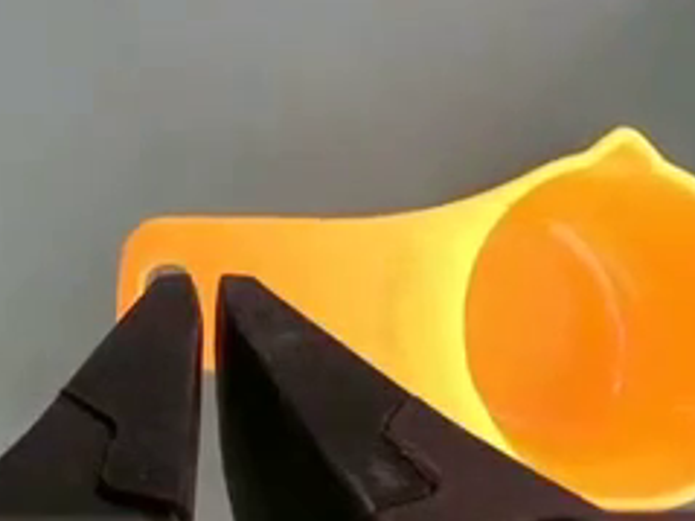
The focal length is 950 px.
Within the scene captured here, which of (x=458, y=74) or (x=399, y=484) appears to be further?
(x=458, y=74)

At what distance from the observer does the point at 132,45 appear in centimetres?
22.3

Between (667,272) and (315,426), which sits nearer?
(315,426)

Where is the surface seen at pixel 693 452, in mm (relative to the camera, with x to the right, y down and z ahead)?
(71, 40, 225)

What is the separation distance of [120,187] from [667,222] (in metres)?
0.123

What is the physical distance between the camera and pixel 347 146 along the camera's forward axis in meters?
0.240

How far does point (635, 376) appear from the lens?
0.810ft

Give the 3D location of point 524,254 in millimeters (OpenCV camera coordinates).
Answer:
(42, -2, 248)

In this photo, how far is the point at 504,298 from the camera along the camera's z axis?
247mm

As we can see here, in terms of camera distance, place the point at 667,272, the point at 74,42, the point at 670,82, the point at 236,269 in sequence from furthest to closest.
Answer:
the point at 670,82 → the point at 667,272 → the point at 74,42 → the point at 236,269

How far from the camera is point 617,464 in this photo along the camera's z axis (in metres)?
0.229

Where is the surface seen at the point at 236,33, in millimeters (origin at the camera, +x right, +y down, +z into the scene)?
(-27, -56, 232)

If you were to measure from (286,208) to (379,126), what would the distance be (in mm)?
32

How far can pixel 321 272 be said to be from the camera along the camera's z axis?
0.199 meters

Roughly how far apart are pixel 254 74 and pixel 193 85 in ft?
0.051

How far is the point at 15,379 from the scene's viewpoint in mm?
212

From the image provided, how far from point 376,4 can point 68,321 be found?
0.110m

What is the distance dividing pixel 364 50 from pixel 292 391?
17.6cm

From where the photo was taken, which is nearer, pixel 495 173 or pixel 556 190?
pixel 556 190

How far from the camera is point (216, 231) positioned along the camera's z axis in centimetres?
19.8

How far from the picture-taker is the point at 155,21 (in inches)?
8.86

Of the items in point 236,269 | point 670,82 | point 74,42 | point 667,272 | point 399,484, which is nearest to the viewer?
point 399,484

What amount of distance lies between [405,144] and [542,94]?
0.130 feet
